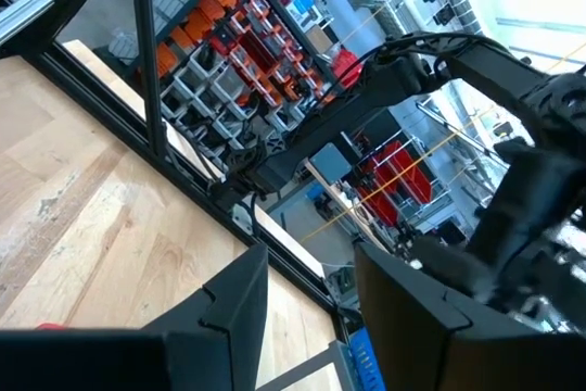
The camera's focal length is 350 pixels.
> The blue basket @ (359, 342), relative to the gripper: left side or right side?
right
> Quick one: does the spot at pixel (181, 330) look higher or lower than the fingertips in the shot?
lower
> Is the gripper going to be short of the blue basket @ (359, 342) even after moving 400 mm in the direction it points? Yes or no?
no
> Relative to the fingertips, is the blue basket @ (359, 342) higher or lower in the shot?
lower
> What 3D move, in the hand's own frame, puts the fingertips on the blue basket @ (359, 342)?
right: 80 mm, down: 227 mm and forward: 206 mm
